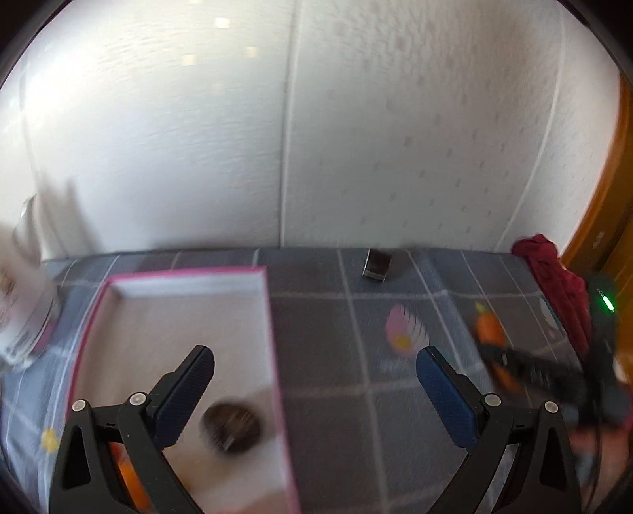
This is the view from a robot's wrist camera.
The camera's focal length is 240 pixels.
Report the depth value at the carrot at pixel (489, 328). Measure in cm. 20.3 cm.
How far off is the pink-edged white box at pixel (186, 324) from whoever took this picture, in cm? 20.7 cm.
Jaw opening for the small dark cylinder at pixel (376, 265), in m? 0.027 m.
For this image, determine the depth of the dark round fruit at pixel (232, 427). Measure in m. 0.131 m.
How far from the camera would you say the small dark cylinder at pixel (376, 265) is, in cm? 25.7 cm.
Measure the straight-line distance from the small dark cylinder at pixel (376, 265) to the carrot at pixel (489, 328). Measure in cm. 14.7 cm.
